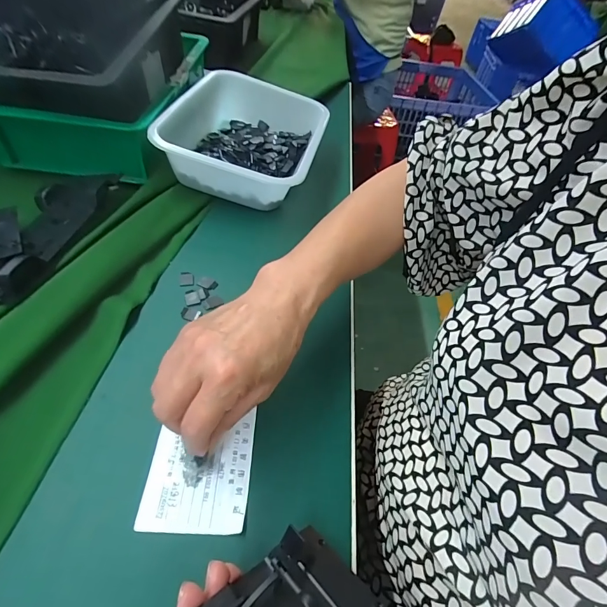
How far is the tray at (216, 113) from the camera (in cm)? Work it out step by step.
Edges: (157, 117), (308, 172)
True span ≈ 21.8 cm
Apparent span = √((308 − 157)² + (172 − 117)²) = 161 px
Focal length ≈ 370 px
Distance = focal length × true span / apparent span = 370 × 21.8 / 161 = 50.1 cm
